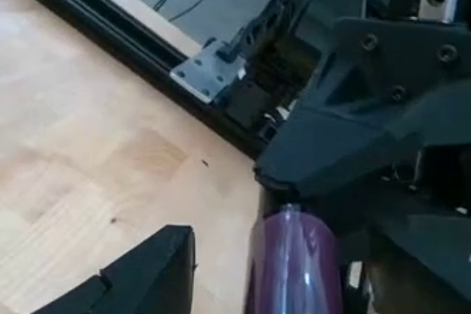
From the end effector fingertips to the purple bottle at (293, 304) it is 1.2 inches.
